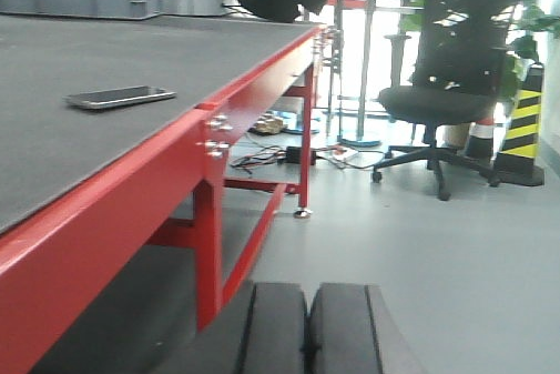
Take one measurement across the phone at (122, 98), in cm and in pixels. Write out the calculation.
Actual size ≈ 16.3 cm
Opposite edges: (67, 105), (171, 92)
Size in pixels = √((171 - 67)² + (105 - 92)²) = 105 px
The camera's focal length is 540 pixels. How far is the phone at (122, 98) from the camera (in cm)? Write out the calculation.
Distance = focal length × actual size / size in pixels = 540 × 16.3 / 105 = 83.8 cm
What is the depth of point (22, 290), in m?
0.384
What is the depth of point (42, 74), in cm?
107.8
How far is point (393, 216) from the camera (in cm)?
239.4
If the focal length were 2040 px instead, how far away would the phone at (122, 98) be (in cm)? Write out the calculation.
Distance = focal length × actual size / size in pixels = 2040 × 16.3 / 105 = 316.7 cm
